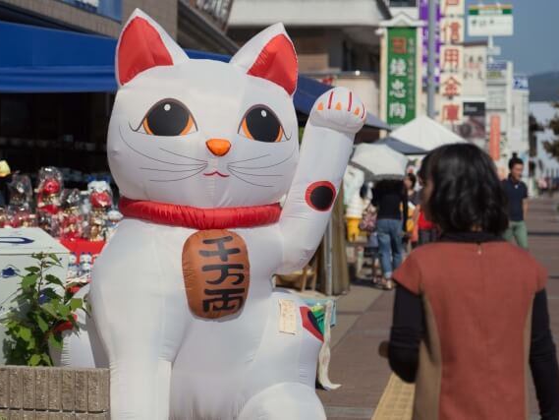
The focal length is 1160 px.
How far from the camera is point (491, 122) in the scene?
6908 cm

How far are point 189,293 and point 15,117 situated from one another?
30.6ft

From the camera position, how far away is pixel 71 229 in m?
9.18

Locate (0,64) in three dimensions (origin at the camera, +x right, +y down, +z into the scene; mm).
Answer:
(-2444, -1274, 10158)

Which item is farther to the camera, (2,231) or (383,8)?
(383,8)

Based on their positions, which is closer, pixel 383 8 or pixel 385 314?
pixel 385 314

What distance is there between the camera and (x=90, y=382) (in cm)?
575

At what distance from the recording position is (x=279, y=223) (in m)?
6.43

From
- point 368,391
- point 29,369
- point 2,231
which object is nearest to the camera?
point 29,369

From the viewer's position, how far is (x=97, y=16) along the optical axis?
14.6m

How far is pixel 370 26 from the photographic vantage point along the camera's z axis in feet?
121

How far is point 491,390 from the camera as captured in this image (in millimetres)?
3691

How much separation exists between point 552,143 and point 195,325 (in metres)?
48.3

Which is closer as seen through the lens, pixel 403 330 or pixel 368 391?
pixel 403 330

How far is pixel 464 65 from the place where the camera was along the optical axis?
52.8 metres

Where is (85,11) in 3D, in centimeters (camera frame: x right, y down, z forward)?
(-237, -243, 1421)

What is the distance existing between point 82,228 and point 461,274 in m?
5.90

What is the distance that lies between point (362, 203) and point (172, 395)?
65.5 ft

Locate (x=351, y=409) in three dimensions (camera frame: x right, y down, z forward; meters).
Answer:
(0.51, 1.42, 8.27)

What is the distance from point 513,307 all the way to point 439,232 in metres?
0.36

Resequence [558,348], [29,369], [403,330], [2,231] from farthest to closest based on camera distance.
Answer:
1. [558,348]
2. [2,231]
3. [29,369]
4. [403,330]

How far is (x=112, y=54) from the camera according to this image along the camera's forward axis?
33.2 feet

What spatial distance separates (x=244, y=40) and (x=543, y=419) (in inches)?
1410
